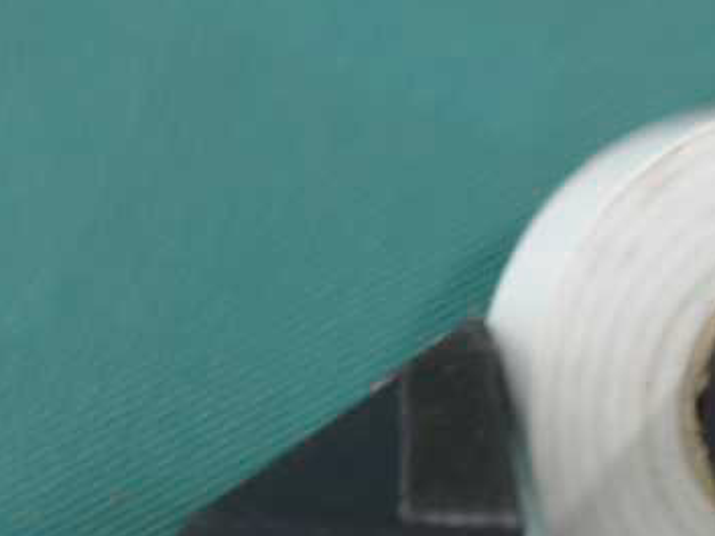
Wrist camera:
Out of the surface at <693, 433> and the surface at <533, 96>, which is closer in?

the surface at <693, 433>

What depth would a depth sensor at the camera report for the surface at <344, 228>?

190 millimetres

Report the depth value at the surface at <41, 183>.

183 millimetres

Which of the surface at <638, 534> and the surface at <478, 80> is the camera farther from?

the surface at <478, 80>

Tell me how far it is between the surface at <344, 228> and the surface at <533, 96>.

36 millimetres

How far is the surface at <356, 384> from where the picture was taken?

187 millimetres

Compute the norm of the vector from the surface at <41, 183> to the surface at <693, 433>.

93 millimetres

